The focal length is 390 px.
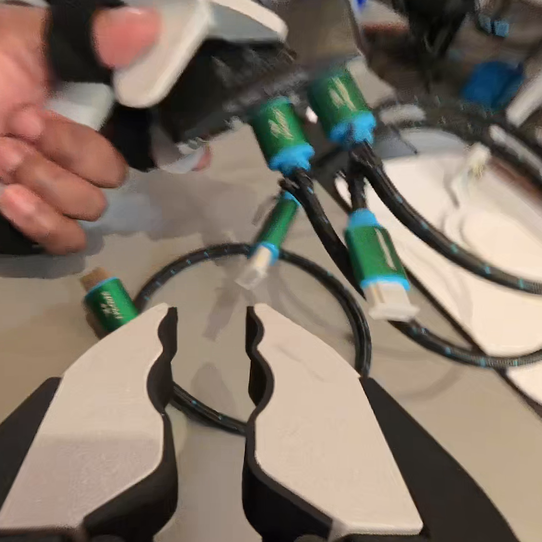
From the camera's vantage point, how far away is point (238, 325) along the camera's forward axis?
219 mm

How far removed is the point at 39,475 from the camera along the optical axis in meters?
0.060

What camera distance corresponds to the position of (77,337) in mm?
186

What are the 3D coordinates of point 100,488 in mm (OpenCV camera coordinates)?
(-30, 38, 60)

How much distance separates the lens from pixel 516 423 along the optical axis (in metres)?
0.223

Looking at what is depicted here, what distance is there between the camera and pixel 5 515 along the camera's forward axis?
0.174ft

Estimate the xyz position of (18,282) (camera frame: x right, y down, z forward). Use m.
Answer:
(-0.138, 0.007, 0.199)

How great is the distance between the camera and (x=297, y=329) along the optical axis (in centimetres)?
11.4

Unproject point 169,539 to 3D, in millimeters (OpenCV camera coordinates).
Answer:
(-40, 106, 136)

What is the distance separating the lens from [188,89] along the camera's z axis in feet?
0.613

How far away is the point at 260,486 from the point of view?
6.5 centimetres

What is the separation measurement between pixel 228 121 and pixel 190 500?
16.5 cm

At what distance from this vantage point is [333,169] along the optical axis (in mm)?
200
